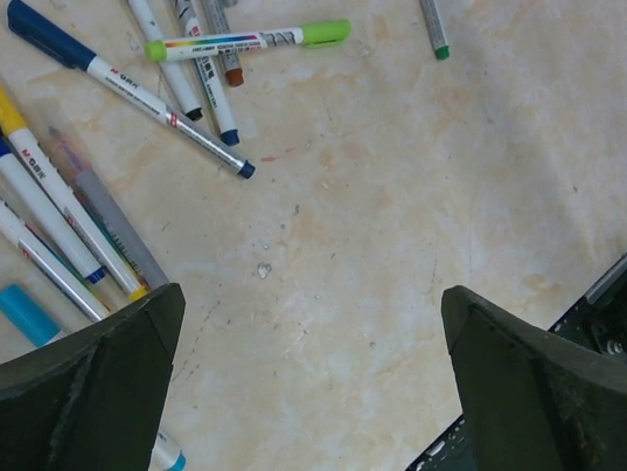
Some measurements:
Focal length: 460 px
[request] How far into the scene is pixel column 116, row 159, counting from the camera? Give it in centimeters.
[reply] Maybe 24 cm.
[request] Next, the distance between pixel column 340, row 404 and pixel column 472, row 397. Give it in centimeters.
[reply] Roughly 18 cm.
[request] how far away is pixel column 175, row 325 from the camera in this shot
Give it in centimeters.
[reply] 14 cm or so.
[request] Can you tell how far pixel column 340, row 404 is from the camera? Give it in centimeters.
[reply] Pixel column 340, row 404 sits about 28 cm away.
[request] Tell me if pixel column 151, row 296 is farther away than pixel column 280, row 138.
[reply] No
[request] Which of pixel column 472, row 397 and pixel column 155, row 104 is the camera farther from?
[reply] pixel column 155, row 104
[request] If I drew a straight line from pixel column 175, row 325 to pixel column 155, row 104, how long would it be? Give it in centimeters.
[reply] About 14 cm.
